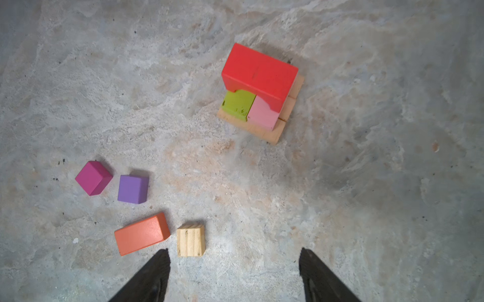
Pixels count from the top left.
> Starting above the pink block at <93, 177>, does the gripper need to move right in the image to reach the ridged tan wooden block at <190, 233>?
yes
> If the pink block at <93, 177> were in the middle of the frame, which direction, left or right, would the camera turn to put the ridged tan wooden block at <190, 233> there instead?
right
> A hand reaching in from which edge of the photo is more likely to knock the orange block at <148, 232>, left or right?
left
